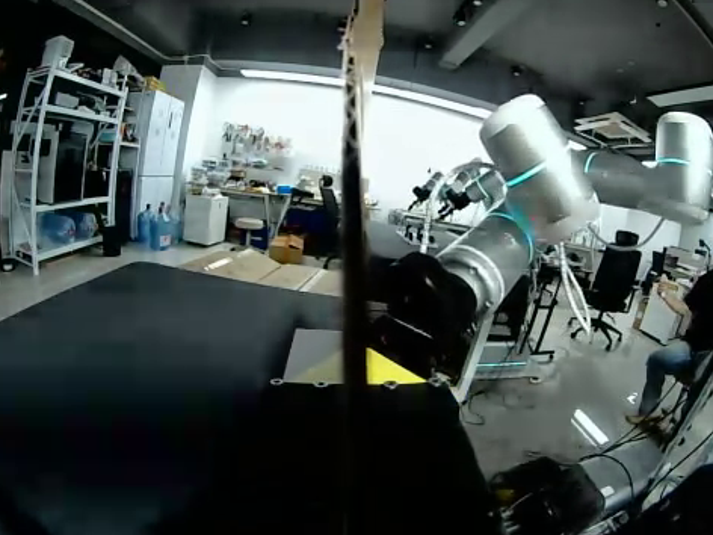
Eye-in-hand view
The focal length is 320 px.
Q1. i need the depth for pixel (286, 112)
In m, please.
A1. about 4.512 meters

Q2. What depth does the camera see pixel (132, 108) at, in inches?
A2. about 112.0 inches

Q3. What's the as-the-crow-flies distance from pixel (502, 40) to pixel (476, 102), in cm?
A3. about 113.4 centimeters

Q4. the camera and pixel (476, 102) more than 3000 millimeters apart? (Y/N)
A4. Y

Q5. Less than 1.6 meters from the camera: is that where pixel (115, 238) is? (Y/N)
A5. N

